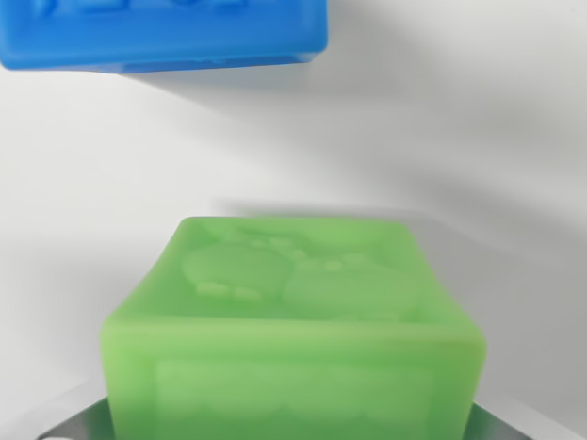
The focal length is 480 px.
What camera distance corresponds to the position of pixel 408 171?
135 millimetres

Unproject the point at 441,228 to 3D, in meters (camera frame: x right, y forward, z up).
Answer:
(0.043, 0.140, -0.002)

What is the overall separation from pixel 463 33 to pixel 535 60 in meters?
0.02

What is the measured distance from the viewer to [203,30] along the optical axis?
7.8 centimetres

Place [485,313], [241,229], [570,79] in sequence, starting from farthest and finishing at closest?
[485,313]
[570,79]
[241,229]

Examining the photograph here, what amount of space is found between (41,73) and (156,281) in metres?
0.08

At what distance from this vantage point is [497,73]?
12.7cm

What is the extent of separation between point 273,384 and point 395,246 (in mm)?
41

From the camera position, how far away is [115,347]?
0.07 meters

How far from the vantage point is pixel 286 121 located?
0.432ft

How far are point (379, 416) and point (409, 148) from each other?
79mm

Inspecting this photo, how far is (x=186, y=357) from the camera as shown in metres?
0.07

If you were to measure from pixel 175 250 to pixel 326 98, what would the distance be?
0.06 meters

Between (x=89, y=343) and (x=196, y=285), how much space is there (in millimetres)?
89

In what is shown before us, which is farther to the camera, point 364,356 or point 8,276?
point 8,276

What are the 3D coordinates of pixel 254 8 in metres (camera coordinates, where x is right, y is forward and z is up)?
(-0.006, 0.077, 0.034)

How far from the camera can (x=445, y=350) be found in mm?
70

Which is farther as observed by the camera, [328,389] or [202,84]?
[202,84]

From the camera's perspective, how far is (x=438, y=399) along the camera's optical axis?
75 millimetres

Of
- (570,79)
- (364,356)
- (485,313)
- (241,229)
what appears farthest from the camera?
(485,313)

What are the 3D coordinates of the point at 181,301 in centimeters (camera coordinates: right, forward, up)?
(-1.8, 7.7, -1.3)

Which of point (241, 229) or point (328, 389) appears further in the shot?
point (241, 229)

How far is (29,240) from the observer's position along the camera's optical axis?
142mm
